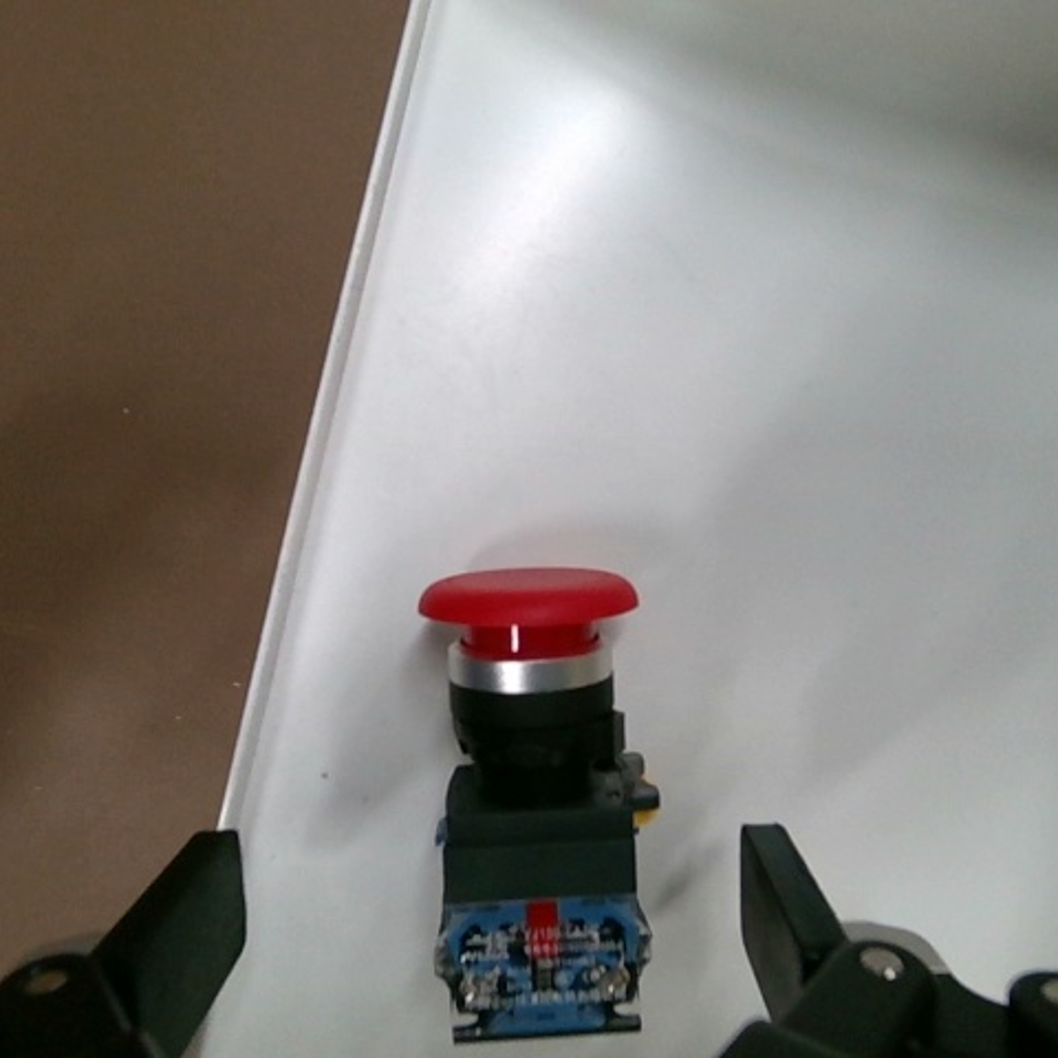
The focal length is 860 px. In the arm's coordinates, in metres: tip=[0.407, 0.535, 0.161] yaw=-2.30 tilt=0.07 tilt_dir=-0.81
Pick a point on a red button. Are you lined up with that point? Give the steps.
Red button: at (538, 611)
Spot straight below the gripper: (490, 842)
Gap right in the picture ≈ 0.010 m
Gap up in the picture ≈ 0.046 m
Picture right, in the arm's axes = (cos(yaw), sin(yaw)) = (cos(-2.30), sin(-2.30)) = (-0.666, -0.746)
Picture up, in the arm's axes = (-sin(yaw), cos(yaw)) = (0.746, -0.666)
Move = gap right × picture right + gap up × picture up = 0.010 × (-0.666, -0.746) + 0.046 × (0.746, -0.666) = (0.028, -0.038) m
Target = tip + move = (0.407, 0.535) + (0.028, -0.038) = (0.435, 0.497) m
Distance to move = √(0.028² + (-0.038)²) = 0.047 m
Lined up (within 0.02 m)? 0.047 ≥ 0.02, so no
